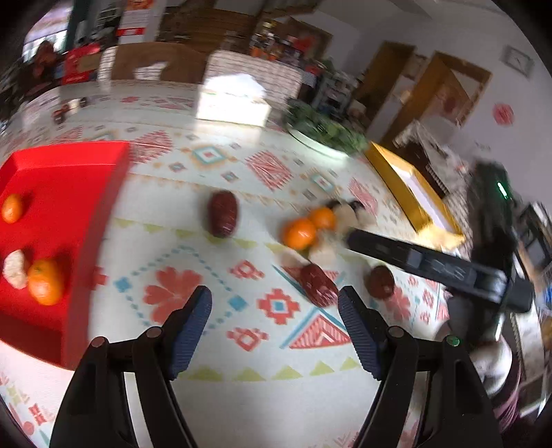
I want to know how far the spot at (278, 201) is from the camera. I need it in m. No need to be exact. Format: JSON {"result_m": 0.26}
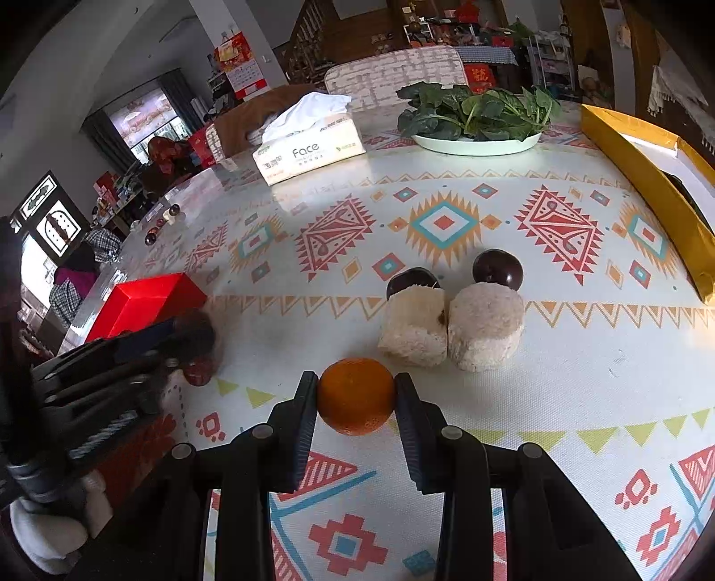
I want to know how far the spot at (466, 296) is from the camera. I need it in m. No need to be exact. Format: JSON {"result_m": 0.11}
